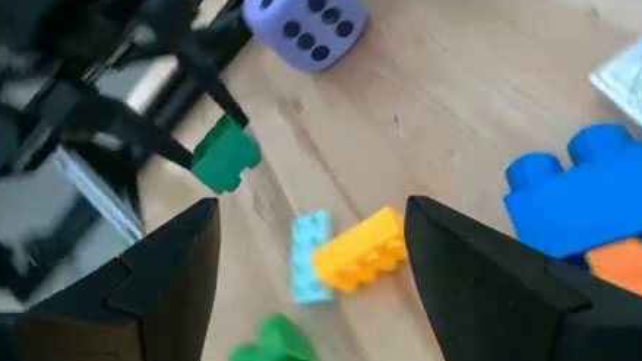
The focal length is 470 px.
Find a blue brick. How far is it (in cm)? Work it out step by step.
Position in the image: (310, 225)
Endpoints: (310, 214), (312, 303)
Apparent size = √((312 - 310)² + (303 - 214)²) = 89 px
Real size ≈ 6.3 cm
Depth = focal length × real size / apparent size = 470 × 6.3 / 89 = 33.3 cm
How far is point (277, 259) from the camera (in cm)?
37.5
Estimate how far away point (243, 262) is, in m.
0.402
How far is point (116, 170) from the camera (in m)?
0.599
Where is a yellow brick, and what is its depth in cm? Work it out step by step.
Position in the image: (366, 253)
Endpoints: (350, 230), (378, 275)
Apparent size = √((378 - 350)² + (275 - 230)²) = 53 px
Real size ≈ 3.4 cm
Depth = focal length × real size / apparent size = 470 × 3.4 / 53 = 30.2 cm
